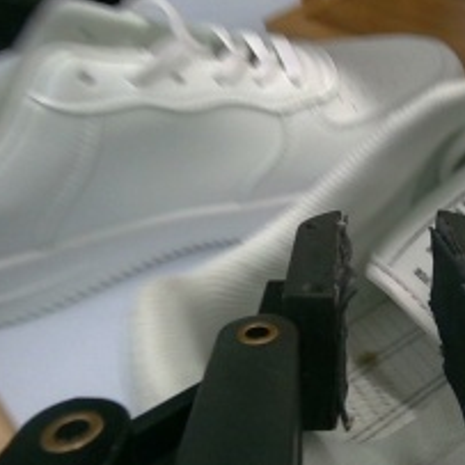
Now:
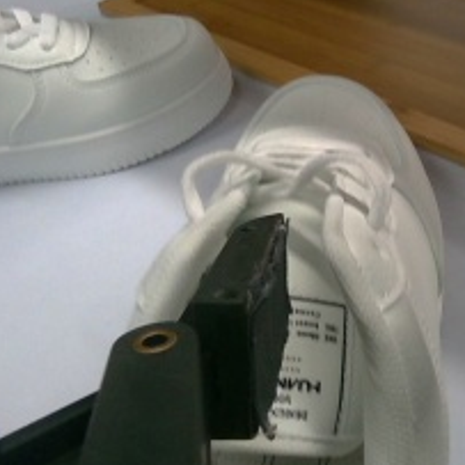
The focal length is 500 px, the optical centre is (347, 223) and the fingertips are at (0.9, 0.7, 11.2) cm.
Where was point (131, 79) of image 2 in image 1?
[387, 119]
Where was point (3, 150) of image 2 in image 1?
[232, 207]
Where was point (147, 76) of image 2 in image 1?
[404, 115]
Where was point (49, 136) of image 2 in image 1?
[283, 190]
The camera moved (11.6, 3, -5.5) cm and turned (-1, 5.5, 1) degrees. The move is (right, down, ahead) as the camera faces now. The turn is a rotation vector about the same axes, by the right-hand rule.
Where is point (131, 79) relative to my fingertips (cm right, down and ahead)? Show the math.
Same point in image 1: (387, 119)
Lens distortion: small
With the camera's turn undone = (387, 119) rotated by (1, -5.5, -1) degrees = (337, 110)
Shift in x = 337 - 131 = 206 px
Pixels from centre = 337 - 347 = -10 px
Depth = (focal length × move right - pixels from centre × move ahead) / shift = (500 × 11.6 - (-10) × (-5.5)) / 206 = (5800 - 55) / 206 = 5745 / 206 = 27.9 cm
Right of the camera = (x - centre x) × depth / focal length = (131 - 347) × 27.9 / 500 = -12.1 cm
Down from the camera = (y - centre y) × depth / focal length = (79 - 223) × 27.9 / 500 = -8.0 cm
Offset = (right, down, depth) - fingertips = (-12.1, -8.0, 27.9) - (0.9, 0.7, 11.2) = (-13.0, -8.7, 16.7) cm
Between the fingers? no
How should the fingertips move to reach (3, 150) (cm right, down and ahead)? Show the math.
Same point in image 1: (232, 207)
Lens distortion: small
With the camera's turn undone = (232, 207) rotated by (1, -5.5, -1) degrees = (180, 200)
Shift in x = 180 - 3 = 177 px
Pixels from centre = 180 - 347 = -167 px
Depth = (focal length × move right - pixels from centre × move ahead) / shift = (500 × 11.6 - (-167) × (-5.5)) / 177 = (5800 - 918.5) / 177 = 4881.5 / 177 = 27.6 cm
Right of the camera ≈ -19.2 cm
Down from the camera ≈ -4.1 cm
Offset = (right, down, depth) - fingertips = (-19.2, -4.1, 27.6) - (0.9, 0.7, 11.2) = (-20.1, -4.8, 16.4) cm
Between the fingers? no
